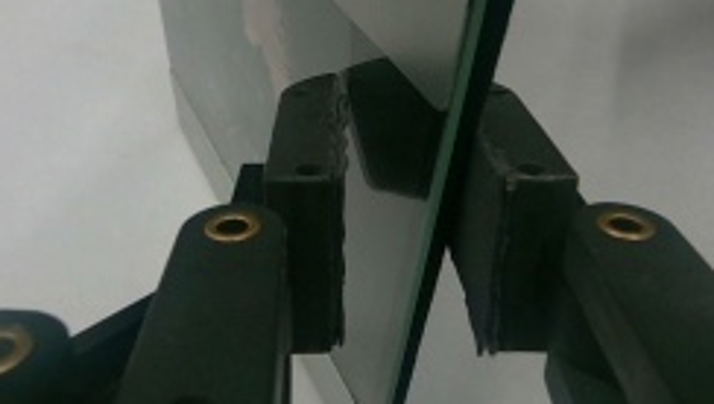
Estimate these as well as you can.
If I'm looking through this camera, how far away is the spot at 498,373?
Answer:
18.5 cm
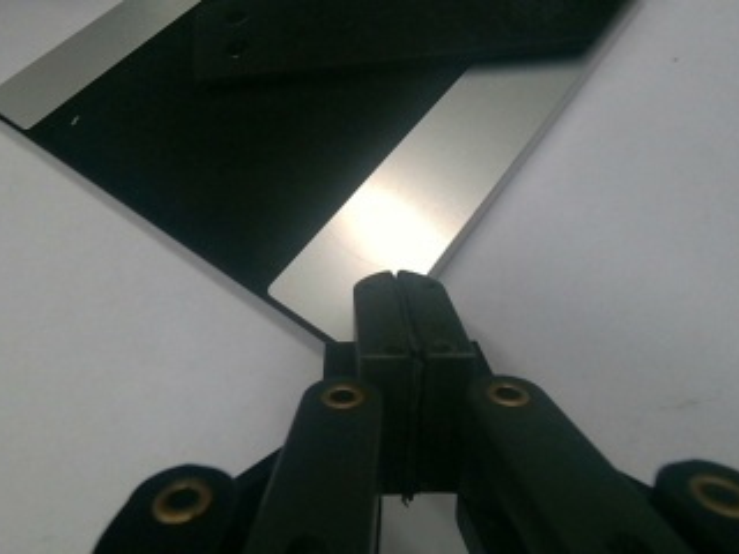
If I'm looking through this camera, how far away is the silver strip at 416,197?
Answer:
13.4 cm
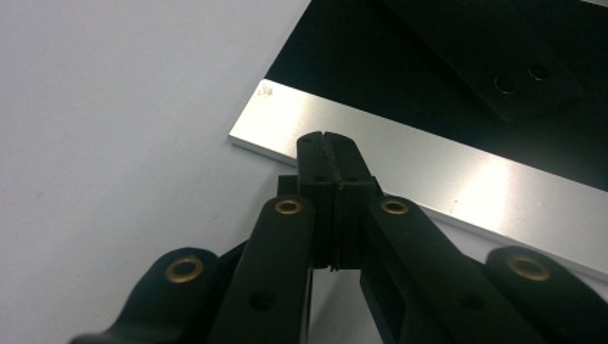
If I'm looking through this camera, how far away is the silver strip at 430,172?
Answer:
10.1 cm
